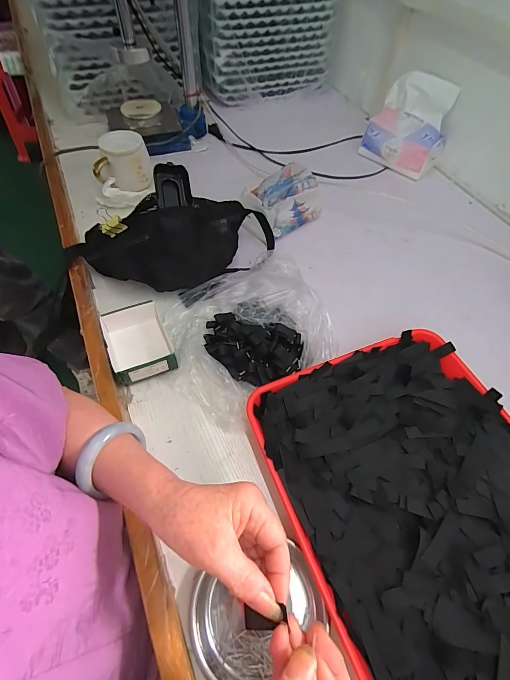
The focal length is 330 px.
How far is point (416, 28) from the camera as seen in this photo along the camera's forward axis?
712mm

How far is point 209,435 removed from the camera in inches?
16.60

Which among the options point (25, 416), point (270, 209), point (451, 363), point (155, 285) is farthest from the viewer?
point (270, 209)

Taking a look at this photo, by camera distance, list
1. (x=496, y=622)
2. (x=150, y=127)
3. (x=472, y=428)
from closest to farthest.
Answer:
(x=496, y=622), (x=472, y=428), (x=150, y=127)

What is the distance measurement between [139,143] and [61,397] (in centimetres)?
52.9

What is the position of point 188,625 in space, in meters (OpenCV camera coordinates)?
(-0.065, 0.278, 0.319)

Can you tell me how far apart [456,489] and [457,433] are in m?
0.068

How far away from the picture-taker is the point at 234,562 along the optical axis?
219mm

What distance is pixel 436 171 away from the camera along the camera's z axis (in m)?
0.759

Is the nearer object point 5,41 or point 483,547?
point 483,547

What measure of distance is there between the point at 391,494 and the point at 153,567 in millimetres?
259

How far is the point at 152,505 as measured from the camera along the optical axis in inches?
9.73

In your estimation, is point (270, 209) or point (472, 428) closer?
point (472, 428)

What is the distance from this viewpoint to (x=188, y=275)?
505mm

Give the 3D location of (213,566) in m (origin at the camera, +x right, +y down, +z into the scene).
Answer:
(-0.027, 0.149, 0.216)

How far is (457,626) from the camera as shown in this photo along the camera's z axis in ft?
1.023

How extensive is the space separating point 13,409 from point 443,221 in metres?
0.749

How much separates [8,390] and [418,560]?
1.353 feet

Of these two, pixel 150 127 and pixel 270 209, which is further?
pixel 150 127

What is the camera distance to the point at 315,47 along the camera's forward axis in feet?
2.747

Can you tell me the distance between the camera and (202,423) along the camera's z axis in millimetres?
427

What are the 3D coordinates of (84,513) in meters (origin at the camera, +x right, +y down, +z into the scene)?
(-0.138, 0.141, 0.263)

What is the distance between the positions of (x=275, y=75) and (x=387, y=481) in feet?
3.173
